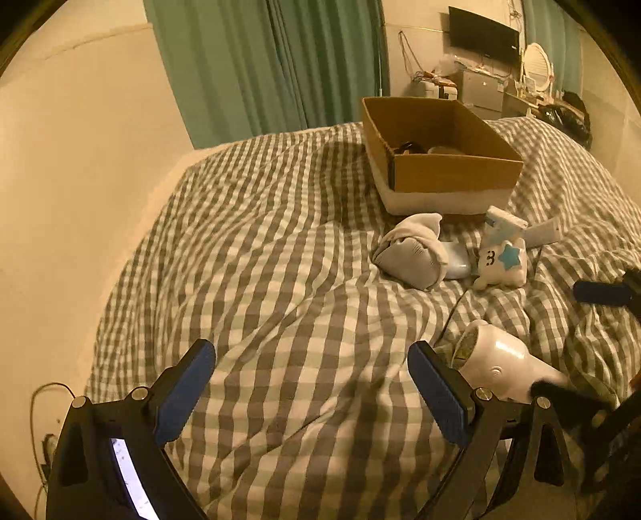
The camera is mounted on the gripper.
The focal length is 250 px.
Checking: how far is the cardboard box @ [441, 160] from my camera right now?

213 mm

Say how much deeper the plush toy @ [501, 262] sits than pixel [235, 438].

88 mm

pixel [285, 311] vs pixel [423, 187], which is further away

pixel [423, 187]

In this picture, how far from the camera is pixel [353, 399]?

117 mm

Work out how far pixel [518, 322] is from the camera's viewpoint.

151 mm

